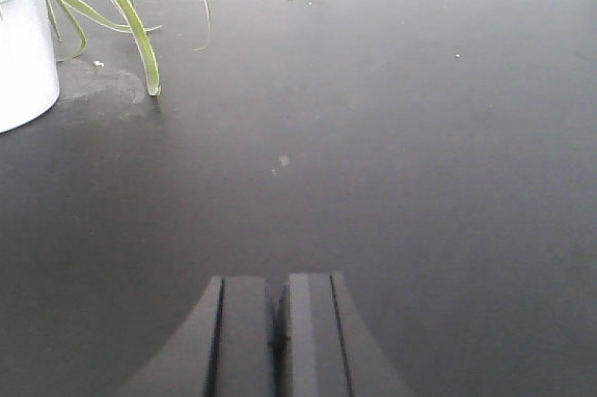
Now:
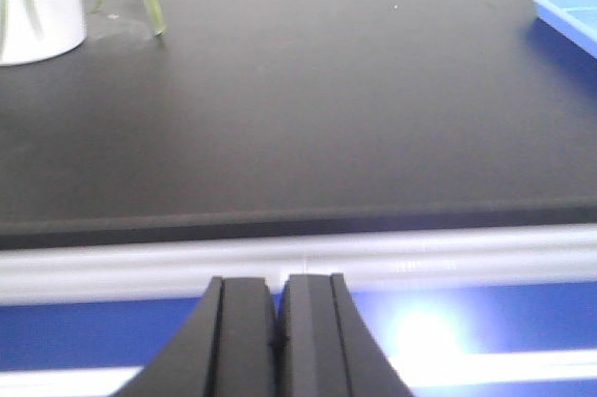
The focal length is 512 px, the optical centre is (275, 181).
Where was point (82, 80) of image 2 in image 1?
[44, 172]
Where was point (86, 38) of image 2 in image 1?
[58, 100]
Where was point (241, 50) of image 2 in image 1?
[260, 122]
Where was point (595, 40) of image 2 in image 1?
out of view
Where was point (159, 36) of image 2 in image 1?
[154, 98]
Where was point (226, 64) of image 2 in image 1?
[240, 147]
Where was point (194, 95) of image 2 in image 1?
[195, 204]
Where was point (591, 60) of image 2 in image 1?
out of view
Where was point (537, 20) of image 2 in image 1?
out of view
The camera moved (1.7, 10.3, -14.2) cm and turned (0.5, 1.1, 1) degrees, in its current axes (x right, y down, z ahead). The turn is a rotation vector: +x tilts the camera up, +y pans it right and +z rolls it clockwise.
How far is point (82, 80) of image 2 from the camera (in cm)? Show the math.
Match in image 1: (44, 172)
Lens distortion: small
Corrected for the turn = (44, 172) rotated by (-0.5, -1.1, -1) degrees = (32, 181)
Parallax in y = 181 - 80 = 101 px
Pixels from centre = 181 - 181 = 0 px
Depth = (focal length * move down - pixels from centre * move ahead) / parallax = (512 * 10.3 - 0 * (-14.2)) / 101 = (5273.6 - 0) / 101 = 5273.6 / 101 = 52.2 cm
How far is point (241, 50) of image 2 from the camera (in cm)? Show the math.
Match in image 1: (260, 122)
Lens distortion: small
Corrected for the turn = (260, 122) rotated by (-0.5, -1.1, -1) degrees = (249, 127)
Parallax in y = 127 - 50 = 77 px
Pixels from centre = 127 - 181 = -54 px
Depth = (focal length * move down - pixels from centre * move ahead) / parallax = (512 * 10.3 - (-54) * (-14.2)) / 77 = (5273.6 - 766.8) / 77 = 4506.8 / 77 = 58.5 cm
